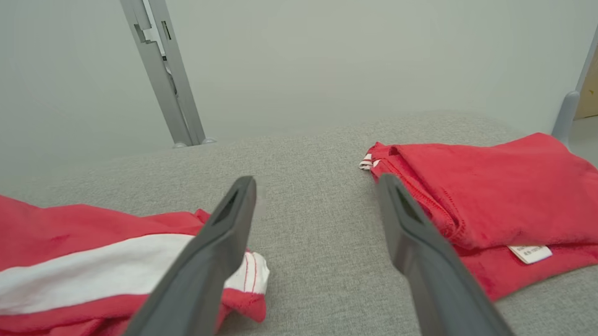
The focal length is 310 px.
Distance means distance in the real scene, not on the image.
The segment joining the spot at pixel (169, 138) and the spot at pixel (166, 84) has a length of 129 millimeters.
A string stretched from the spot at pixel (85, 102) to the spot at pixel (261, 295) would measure 681 millimeters.
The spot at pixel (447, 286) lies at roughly 67 millimeters from the camera.
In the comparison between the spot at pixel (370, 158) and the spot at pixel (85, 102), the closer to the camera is the spot at pixel (370, 158).
